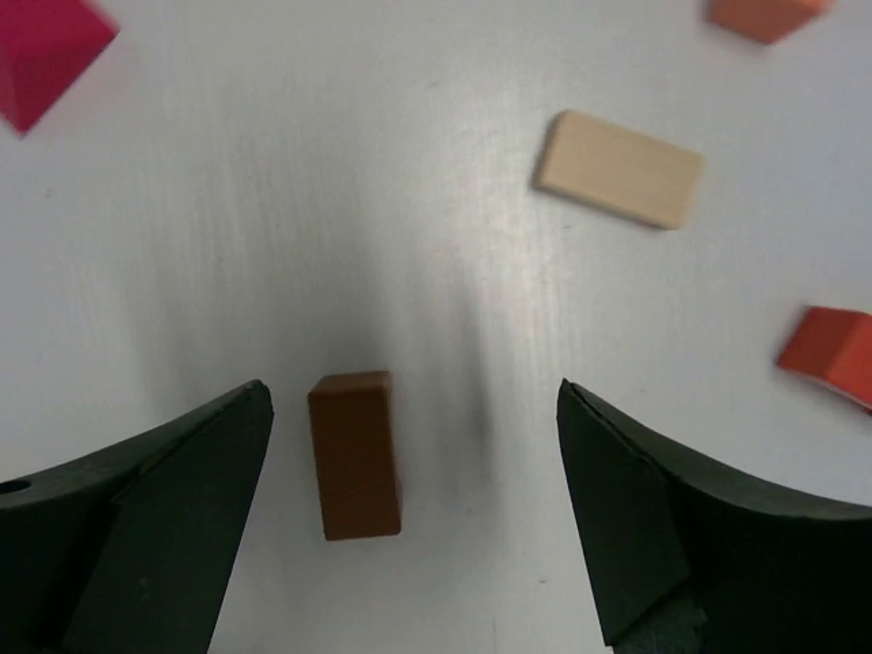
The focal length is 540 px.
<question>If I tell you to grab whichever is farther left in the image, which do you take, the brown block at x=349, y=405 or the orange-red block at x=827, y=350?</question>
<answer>The brown block</answer>
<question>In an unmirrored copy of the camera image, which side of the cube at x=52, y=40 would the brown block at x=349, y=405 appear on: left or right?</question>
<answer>Right</answer>
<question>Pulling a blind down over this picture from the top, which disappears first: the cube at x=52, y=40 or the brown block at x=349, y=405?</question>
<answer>The cube</answer>
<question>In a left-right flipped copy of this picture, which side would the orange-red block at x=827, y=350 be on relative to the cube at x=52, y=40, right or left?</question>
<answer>Left</answer>
